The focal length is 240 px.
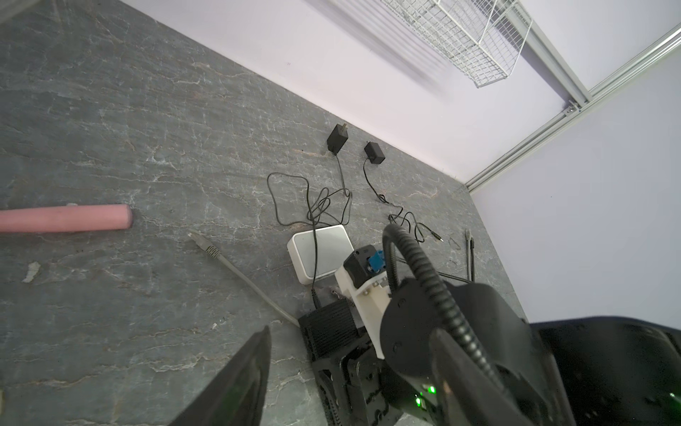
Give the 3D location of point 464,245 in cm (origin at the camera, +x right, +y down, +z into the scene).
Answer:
(33.4, 9.4, 67.1)

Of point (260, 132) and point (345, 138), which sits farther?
point (345, 138)

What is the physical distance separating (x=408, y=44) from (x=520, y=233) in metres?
0.658

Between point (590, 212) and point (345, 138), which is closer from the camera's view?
point (345, 138)

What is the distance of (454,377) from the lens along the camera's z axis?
0.075m

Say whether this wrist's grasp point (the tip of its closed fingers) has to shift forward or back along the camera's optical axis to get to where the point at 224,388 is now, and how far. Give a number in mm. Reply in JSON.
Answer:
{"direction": "back", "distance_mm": 31}

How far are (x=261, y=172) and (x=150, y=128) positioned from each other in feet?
0.527

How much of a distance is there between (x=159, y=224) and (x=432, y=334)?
1.066 ft

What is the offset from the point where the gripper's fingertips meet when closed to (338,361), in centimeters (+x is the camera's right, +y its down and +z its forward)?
(-0.5, 7.8, 12.3)

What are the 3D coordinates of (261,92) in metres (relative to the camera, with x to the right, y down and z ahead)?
(-0.183, -0.242, 0.528)

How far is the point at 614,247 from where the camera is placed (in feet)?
2.013

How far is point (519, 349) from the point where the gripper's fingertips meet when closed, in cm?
9.0

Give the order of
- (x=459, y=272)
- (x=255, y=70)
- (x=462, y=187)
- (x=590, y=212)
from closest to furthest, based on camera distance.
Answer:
(x=255, y=70) → (x=459, y=272) → (x=590, y=212) → (x=462, y=187)

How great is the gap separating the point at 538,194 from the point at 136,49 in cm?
107.3

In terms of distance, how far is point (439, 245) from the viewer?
0.604m

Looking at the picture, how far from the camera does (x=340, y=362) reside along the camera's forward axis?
0.708ft

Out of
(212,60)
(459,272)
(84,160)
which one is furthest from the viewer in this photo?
(459,272)

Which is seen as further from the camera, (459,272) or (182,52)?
(459,272)

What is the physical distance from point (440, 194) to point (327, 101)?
0.434 m

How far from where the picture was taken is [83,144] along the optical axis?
0.288 meters

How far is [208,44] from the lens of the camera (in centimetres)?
51.1

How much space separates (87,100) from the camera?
0.317 meters

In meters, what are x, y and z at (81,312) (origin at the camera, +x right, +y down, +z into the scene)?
(-0.240, 0.088, 0.218)

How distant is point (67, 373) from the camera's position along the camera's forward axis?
0.647ft

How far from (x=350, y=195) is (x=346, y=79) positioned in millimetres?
299

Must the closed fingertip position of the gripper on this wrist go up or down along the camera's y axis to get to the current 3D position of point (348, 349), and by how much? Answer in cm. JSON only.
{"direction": "down", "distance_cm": 7.3}

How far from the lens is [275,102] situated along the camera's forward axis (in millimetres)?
538
